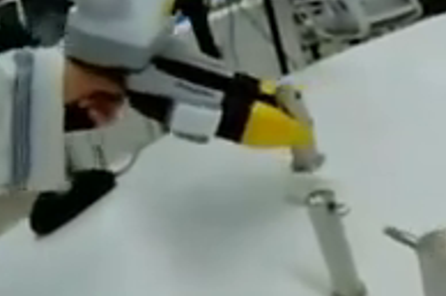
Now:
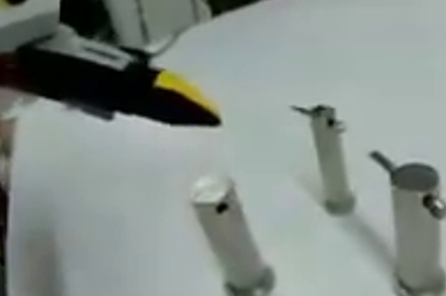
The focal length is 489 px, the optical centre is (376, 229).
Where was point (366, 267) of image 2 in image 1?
out of view
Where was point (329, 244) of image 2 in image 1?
out of view
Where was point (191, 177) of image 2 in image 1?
[183, 291]
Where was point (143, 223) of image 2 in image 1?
out of view
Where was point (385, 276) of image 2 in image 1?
out of view
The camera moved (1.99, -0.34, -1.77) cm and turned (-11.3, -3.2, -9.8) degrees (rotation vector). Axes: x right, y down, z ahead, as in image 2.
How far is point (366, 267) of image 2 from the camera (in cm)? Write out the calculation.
Same point in image 1: out of view, so can't triangulate
Estimated depth ~ 24.3 cm
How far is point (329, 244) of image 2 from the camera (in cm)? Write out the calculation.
Same point in image 1: out of view, so can't triangulate
Estimated depth ~ 25.7 cm
